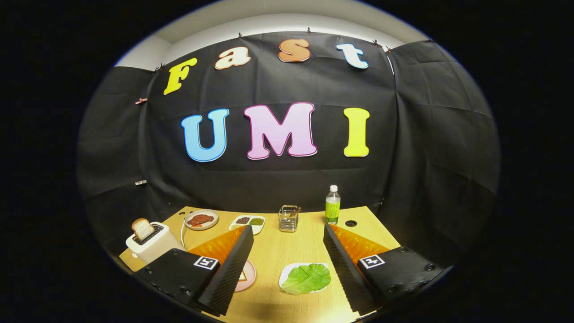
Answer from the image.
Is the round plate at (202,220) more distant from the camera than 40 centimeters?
yes

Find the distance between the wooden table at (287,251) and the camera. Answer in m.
0.454 meters

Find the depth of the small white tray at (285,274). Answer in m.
0.329 meters

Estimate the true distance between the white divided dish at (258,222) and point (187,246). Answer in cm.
37.1 centimeters

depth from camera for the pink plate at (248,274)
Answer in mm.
317 millimeters

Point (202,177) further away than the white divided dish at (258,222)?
yes

